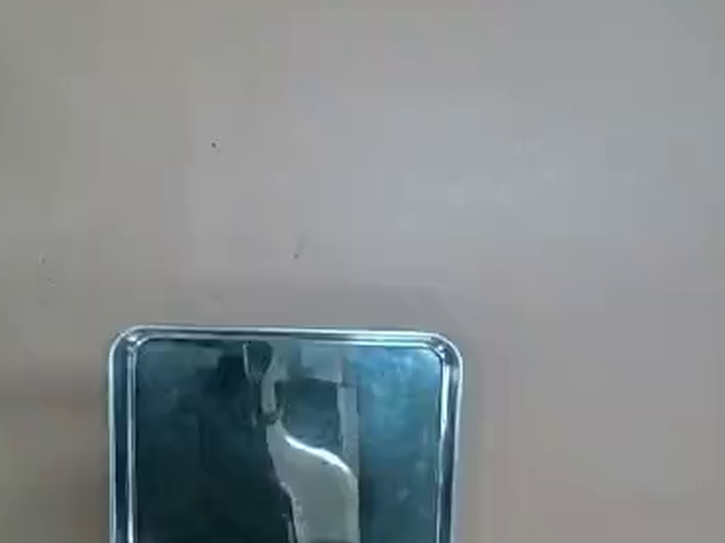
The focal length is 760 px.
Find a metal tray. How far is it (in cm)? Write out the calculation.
Position in the image: (281, 459)
Edge pixels: (112, 454), (453, 462)
Size in pixels = √((453 - 112)² + (462 - 454)²) = 341 px
Actual size ≈ 26.3 cm
Depth = focal length × actual size / size in pixels = 760 × 26.3 / 341 = 58.6 cm
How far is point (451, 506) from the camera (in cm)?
59.7
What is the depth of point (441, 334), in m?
0.58
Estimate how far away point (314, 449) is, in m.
0.59
